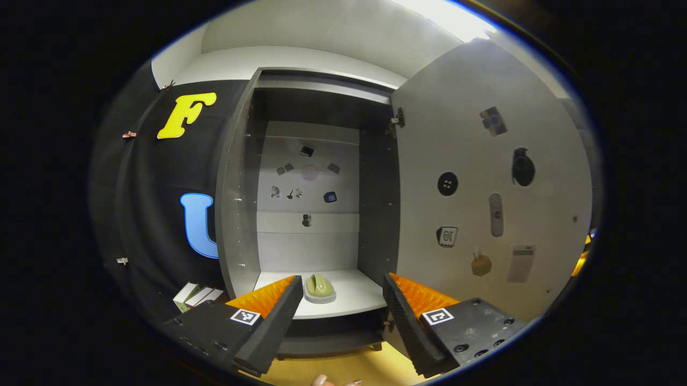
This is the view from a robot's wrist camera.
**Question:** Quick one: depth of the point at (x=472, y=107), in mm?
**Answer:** 166mm.

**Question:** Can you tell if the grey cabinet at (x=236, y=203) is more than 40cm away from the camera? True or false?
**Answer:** False.

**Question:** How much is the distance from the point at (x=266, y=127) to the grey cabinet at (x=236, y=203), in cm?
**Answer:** 39.7cm.

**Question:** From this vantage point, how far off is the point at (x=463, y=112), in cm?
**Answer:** 18.4cm.

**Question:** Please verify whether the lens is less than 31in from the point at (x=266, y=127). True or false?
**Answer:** True.

